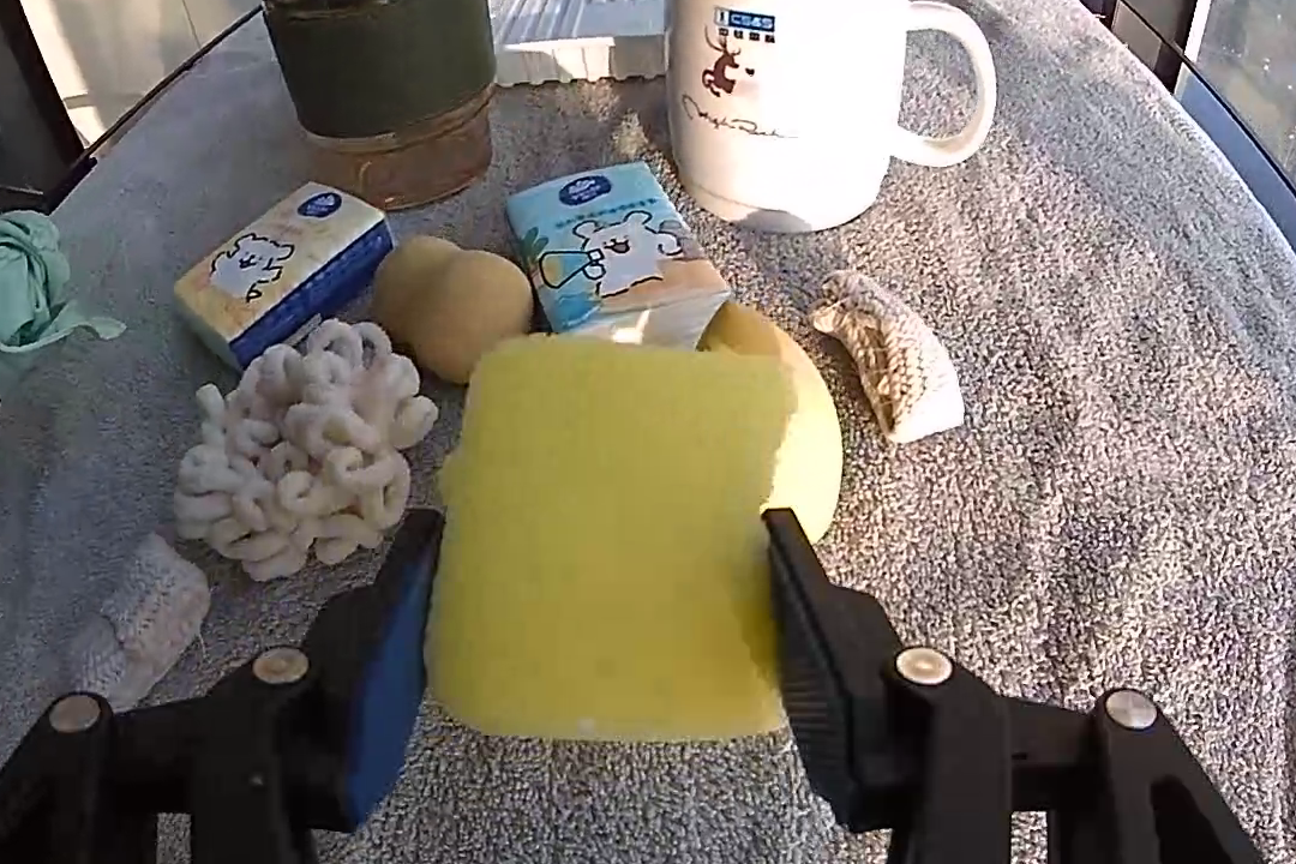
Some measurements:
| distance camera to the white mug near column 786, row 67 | 21.6 centimetres |
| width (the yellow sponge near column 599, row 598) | 4.8 centimetres |
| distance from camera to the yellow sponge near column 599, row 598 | 10.1 centimetres |
